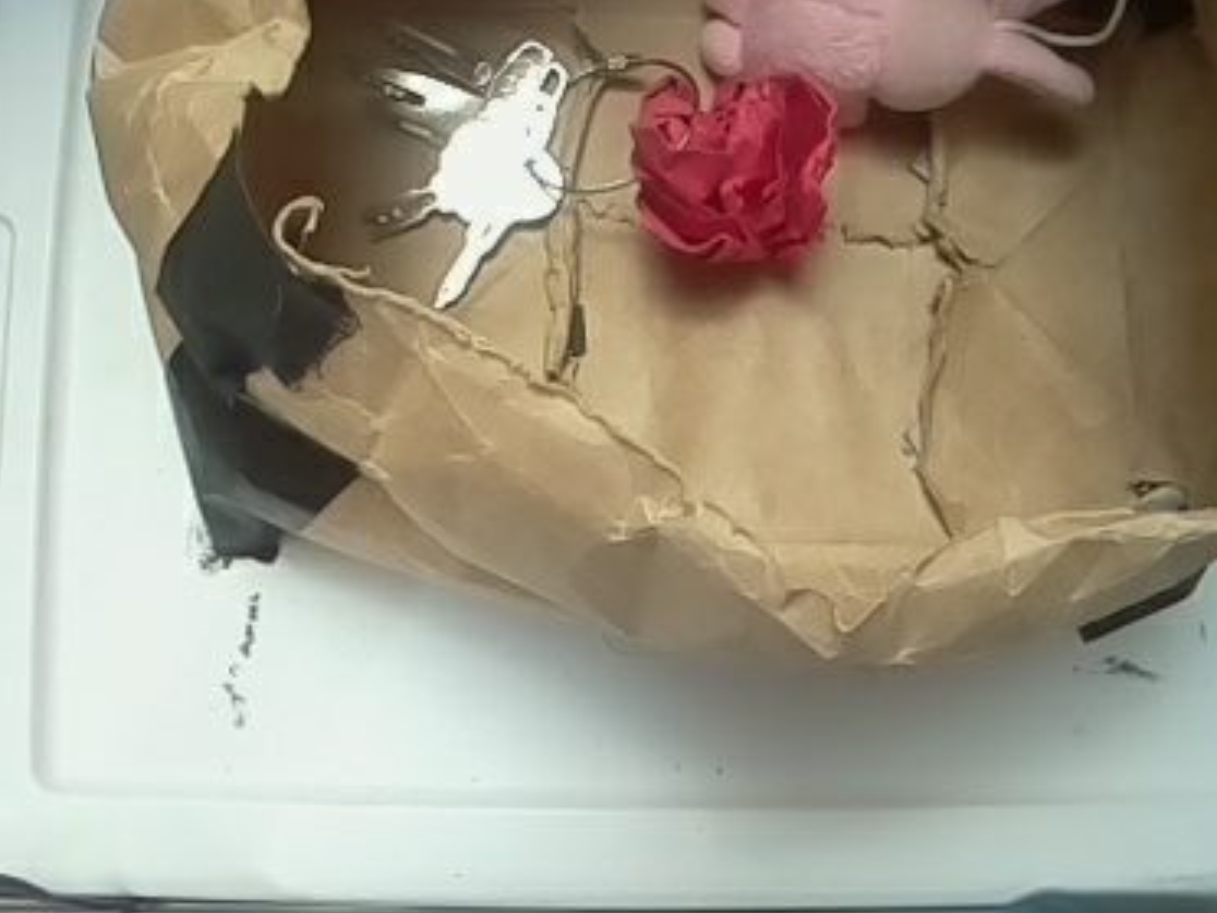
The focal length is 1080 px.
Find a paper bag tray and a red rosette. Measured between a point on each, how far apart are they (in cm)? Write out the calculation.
Paper bag tray: pixel (606, 518), depth ≈ 17.1 cm
Red rosette: pixel (731, 168), depth ≈ 26.4 cm
Difference in the image plane ≈ 10.2 cm
Depth difference = 26.4 - 17.1 = 9.3 cm
Total distance = √(difference in the image plane² + depth difference²) = √(10.2² + 9.3²) = 13.8 cm
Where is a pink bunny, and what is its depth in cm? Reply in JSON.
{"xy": [888, 17], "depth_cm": 26.8}
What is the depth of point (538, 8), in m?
0.30
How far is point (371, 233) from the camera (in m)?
0.30
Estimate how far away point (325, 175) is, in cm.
29.9
